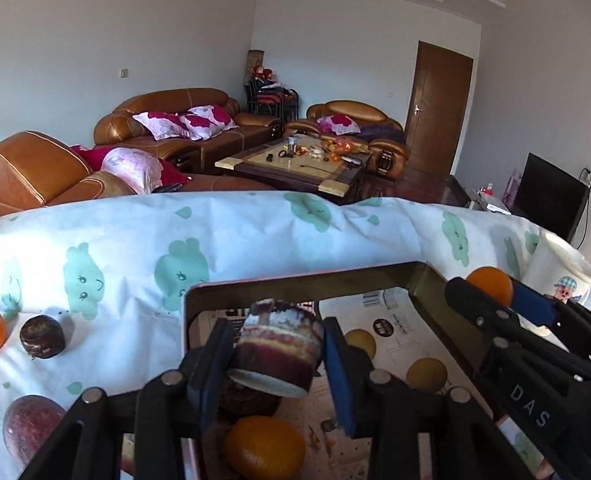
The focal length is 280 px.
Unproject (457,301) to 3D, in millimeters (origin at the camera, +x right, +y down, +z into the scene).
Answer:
(92, 33, 134)

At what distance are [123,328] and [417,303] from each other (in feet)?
0.836

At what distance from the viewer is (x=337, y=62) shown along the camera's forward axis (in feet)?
11.661

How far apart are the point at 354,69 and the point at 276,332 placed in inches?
174.70

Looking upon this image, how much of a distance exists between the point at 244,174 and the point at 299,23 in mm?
3605

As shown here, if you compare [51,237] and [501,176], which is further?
[501,176]

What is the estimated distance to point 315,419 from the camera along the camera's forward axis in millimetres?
141

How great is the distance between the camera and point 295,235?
227 millimetres

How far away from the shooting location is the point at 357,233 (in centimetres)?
23.9

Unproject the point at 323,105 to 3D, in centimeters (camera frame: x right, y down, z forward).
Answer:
(42.8, -193.2, 362.5)

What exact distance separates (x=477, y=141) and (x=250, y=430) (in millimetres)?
4204

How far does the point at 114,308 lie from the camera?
0.180 m

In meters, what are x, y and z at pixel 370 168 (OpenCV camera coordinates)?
(0.908, -0.865, 3.164)

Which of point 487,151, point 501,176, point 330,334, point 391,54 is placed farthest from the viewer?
point 391,54

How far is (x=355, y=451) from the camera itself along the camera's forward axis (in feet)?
0.403

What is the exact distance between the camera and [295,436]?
0.350 feet

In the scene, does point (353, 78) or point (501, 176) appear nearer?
point (501, 176)

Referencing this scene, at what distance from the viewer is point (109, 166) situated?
0.987 m

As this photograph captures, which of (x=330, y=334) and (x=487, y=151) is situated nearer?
(x=330, y=334)

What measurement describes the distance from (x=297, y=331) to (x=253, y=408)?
0.218ft

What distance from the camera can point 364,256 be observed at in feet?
0.771

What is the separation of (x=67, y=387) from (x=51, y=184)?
962mm

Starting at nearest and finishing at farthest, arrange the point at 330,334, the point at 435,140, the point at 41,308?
the point at 330,334
the point at 41,308
the point at 435,140
